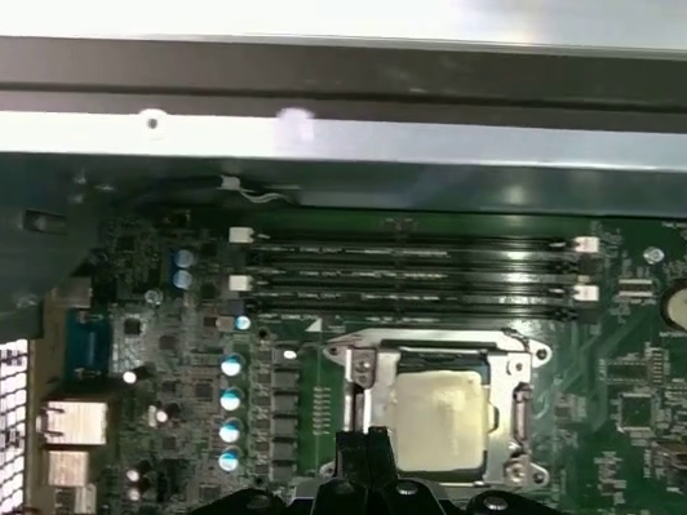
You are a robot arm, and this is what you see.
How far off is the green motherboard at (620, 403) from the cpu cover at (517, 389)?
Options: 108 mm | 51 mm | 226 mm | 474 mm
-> 51 mm
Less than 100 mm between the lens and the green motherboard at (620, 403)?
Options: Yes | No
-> No
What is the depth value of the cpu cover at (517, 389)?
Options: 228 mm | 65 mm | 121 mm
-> 228 mm
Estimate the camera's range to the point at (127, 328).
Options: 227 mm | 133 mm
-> 227 mm
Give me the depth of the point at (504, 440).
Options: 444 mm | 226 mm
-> 226 mm
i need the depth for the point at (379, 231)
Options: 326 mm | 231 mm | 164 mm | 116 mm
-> 231 mm
